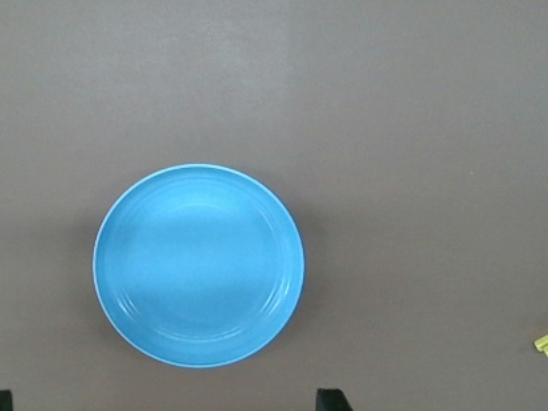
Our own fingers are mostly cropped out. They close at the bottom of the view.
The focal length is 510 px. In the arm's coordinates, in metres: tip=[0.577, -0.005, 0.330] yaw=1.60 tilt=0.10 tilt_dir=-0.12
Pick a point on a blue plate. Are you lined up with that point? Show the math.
Blue plate: at (199, 250)
Going straight down, the gripper lands at: (193, 207)
Error right in the image ≈ 0.005 m
Error up in the image ≈ -0.043 m
Image right, in the arm's axes = (cos(yaw), sin(yaw)) = (cos(1.60), sin(1.60)) = (-0.029, 1.000)
Image up, in the arm's axes = (-sin(yaw), cos(yaw)) = (-1.000, -0.029)
Move = error right × image right + error up × image up = 0.005 × (-0.029, 1.000) + (-0.043) × (-1.000, -0.029) = (0.043, 0.006) m
Goal = tip + move = (0.577, -0.005) + (0.043, 0.006) = (0.620, 0.001) m
Distance to move = √(0.043² + 0.006²) = 0.043 m
Lined up (within 0.02 m)? 0.043 ≥ 0.02, so no
